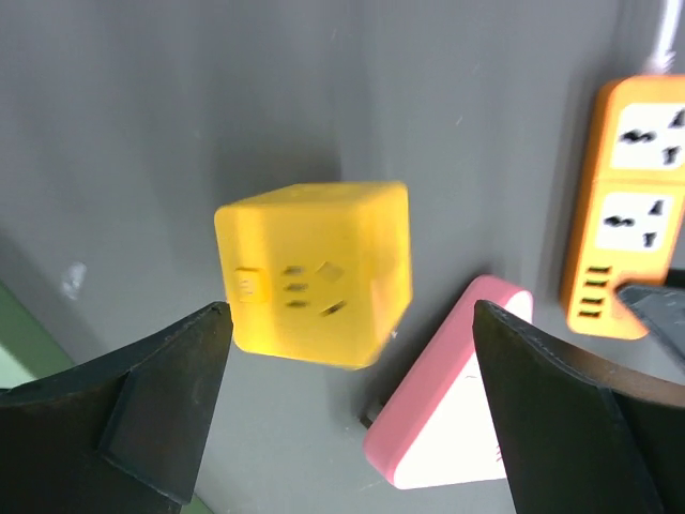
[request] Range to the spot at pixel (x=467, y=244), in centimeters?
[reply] In this image, the depth of the spot at pixel (x=467, y=244) is roughly 25.4 centimeters.
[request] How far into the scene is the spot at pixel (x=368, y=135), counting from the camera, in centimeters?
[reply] The spot at pixel (x=368, y=135) sits 20.9 centimeters from the camera.
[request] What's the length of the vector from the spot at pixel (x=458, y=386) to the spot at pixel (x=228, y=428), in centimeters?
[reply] The direct distance between the spot at pixel (x=458, y=386) and the spot at pixel (x=228, y=428) works out to 13.2 centimeters.
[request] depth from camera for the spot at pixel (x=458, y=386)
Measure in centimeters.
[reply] Relative to the camera, the spot at pixel (x=458, y=386) sits at a depth of 23.3 centimeters.
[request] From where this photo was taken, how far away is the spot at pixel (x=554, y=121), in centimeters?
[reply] The camera depth at the spot at pixel (x=554, y=121) is 24.9 centimeters.
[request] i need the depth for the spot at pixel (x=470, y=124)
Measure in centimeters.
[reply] The spot at pixel (x=470, y=124) sits 22.8 centimeters from the camera.
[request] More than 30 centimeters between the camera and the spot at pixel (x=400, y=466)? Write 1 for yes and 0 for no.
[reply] 0
